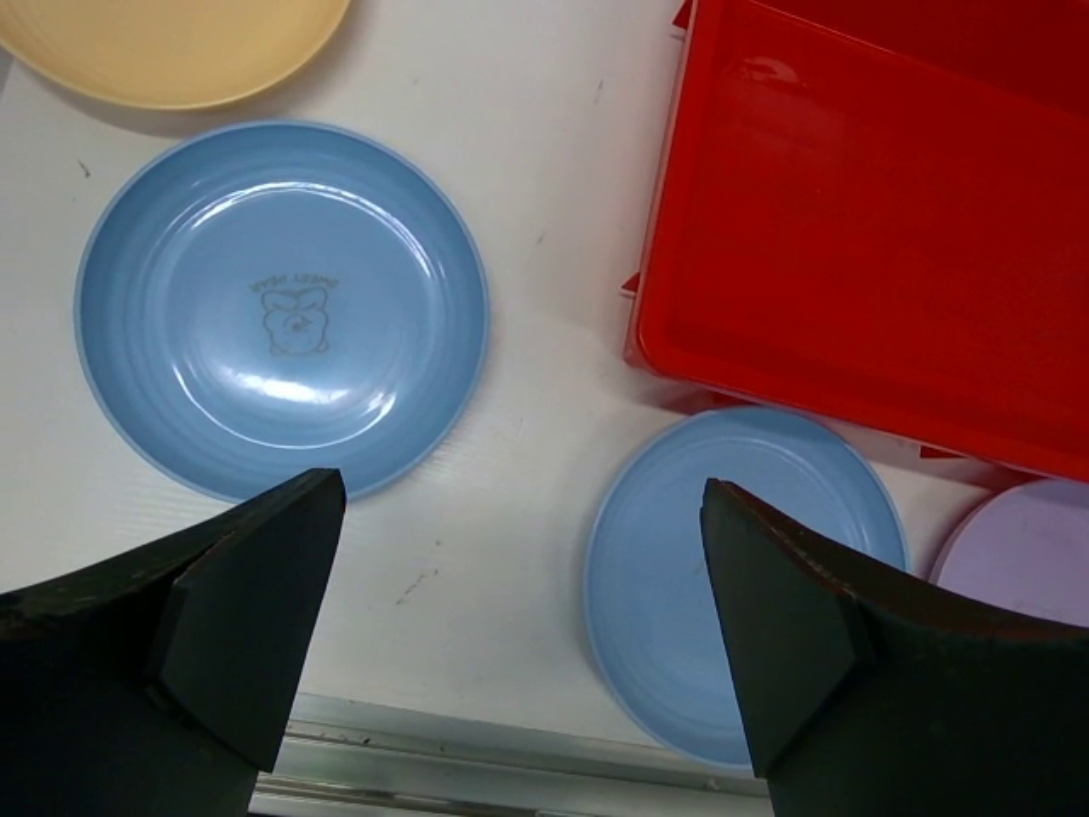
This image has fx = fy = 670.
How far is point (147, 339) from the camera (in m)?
0.335
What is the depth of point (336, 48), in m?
0.375
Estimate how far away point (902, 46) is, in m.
0.443
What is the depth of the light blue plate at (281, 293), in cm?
32.2
